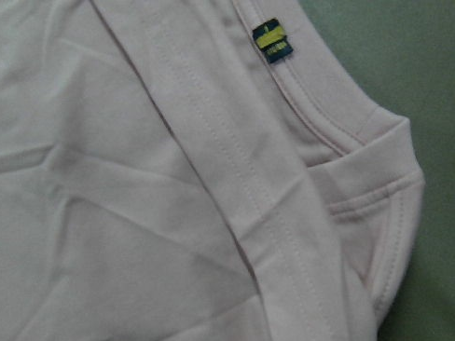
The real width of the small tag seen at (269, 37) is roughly 1.3 cm.
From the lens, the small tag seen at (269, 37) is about 18.1 cm away.
